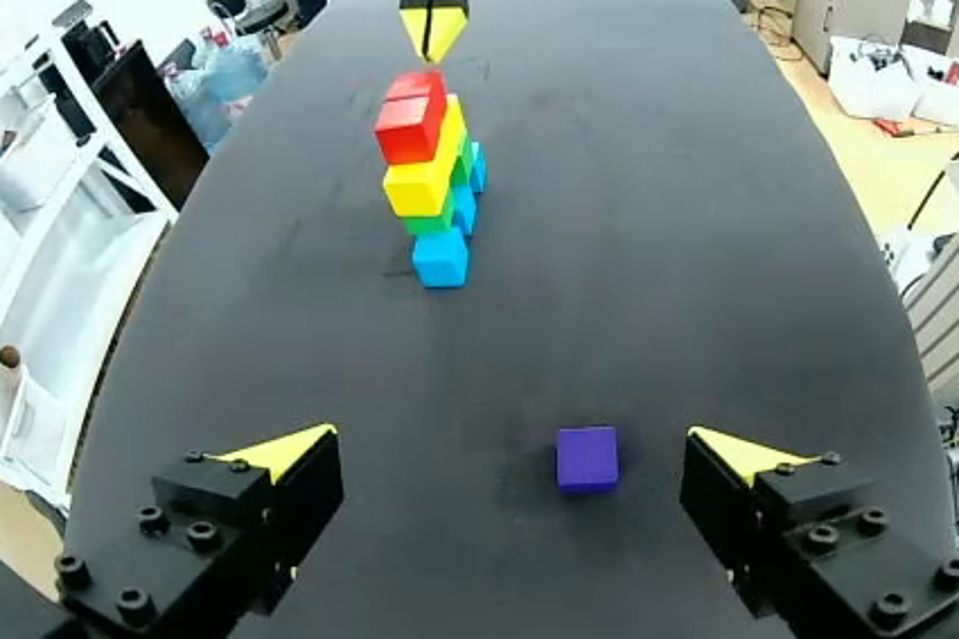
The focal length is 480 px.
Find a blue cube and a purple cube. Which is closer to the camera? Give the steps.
Blue cube: pixel (438, 256), depth ~ 31.7 cm
Purple cube: pixel (585, 448), depth ~ 22.9 cm
Compare the depths: 22.9 < 31.7
Closer: purple cube
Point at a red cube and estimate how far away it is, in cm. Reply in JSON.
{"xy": [409, 125], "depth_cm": 26.4}
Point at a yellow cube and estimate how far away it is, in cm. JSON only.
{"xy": [414, 188], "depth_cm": 28.1}
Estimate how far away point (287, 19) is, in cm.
231.4
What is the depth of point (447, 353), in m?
0.307
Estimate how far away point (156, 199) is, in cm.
141.9
